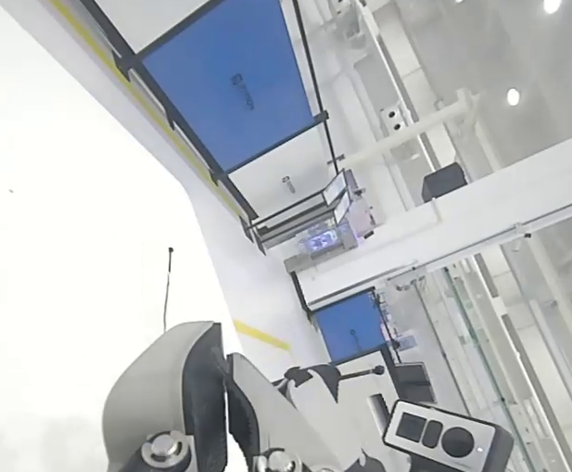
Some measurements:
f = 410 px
range to pixel (532, 191): 3.1m
pixel (513, 232) z distance from camera: 3.1m
pixel (273, 161) vs pixel (122, 437) nearer: Pixel (122, 437)
